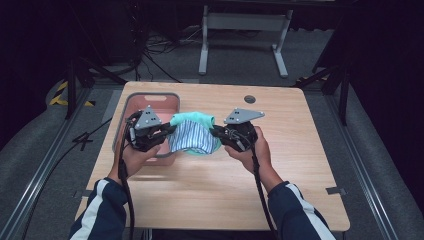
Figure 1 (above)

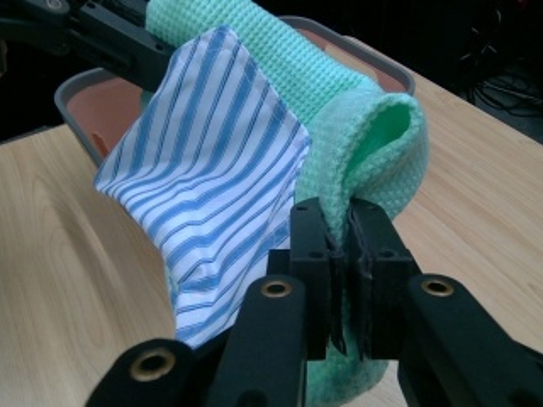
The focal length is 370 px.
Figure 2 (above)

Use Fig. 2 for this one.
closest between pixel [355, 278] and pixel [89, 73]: Pixel [355, 278]
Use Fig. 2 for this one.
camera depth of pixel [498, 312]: 270 millimeters
